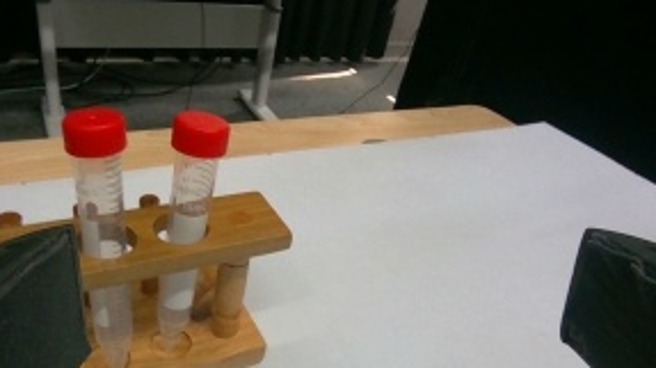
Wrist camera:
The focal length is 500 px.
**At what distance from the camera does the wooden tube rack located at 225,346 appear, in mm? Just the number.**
249

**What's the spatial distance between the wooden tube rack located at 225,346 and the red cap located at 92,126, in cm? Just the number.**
13.1

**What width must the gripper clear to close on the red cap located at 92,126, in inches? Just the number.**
0.7

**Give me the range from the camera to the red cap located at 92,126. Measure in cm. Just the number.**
16.4

